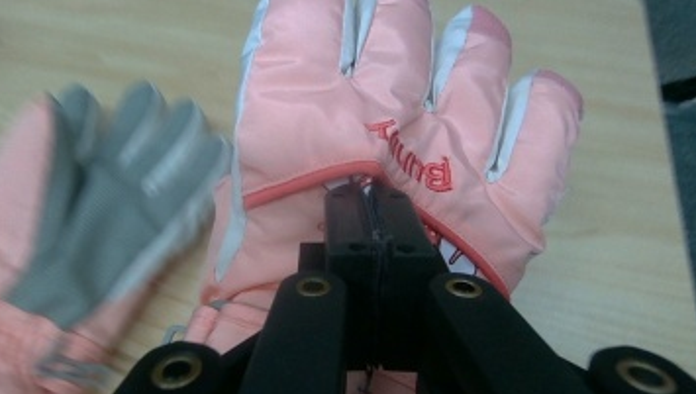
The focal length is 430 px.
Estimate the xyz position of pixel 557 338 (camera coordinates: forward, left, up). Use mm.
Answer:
(201, -96, -65)

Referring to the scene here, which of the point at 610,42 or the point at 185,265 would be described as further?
the point at 610,42

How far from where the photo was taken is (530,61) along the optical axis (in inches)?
12.23

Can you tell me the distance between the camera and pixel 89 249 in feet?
0.61

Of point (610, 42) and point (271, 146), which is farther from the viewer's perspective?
point (610, 42)

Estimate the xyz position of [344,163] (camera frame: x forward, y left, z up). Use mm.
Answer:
(117, 1, 9)

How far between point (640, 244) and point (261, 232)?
20.7cm

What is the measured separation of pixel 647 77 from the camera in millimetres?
302

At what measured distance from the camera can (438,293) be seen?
7.2cm

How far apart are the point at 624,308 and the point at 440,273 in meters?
0.18

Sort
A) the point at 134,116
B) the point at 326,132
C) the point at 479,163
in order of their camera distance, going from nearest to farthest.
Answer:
the point at 326,132 → the point at 479,163 → the point at 134,116

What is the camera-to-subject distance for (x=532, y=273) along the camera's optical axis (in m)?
0.22

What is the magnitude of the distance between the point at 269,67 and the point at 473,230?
0.08 m

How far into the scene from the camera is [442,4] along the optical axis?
13.75 inches

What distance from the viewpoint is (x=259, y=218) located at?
12.1cm

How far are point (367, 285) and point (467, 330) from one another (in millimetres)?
22

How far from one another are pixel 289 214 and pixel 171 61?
0.805 ft

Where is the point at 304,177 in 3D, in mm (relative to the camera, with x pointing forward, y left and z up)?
(117, 12, 5)

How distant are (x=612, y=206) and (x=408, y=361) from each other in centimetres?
21.1

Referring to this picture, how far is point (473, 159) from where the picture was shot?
139 millimetres

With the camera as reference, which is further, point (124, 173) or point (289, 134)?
point (124, 173)

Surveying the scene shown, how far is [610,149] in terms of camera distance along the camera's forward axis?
0.871 feet

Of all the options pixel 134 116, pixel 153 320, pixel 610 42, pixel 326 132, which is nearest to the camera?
pixel 326 132
